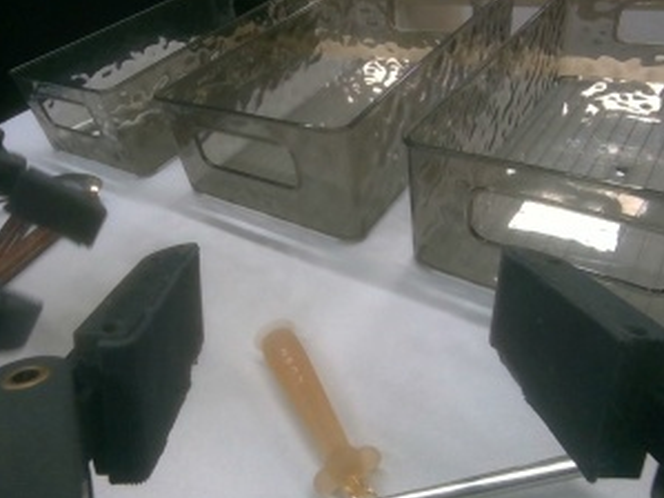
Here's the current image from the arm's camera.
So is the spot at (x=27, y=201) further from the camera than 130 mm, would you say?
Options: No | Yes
Yes
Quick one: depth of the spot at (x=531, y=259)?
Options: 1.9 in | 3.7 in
3.7 in
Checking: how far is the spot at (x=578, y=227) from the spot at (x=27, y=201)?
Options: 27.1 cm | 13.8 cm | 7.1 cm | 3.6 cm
27.1 cm
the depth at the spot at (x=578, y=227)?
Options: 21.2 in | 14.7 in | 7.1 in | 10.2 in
10.2 in
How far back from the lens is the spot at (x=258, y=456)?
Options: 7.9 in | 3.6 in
7.9 in
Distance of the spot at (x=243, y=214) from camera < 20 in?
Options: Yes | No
Yes
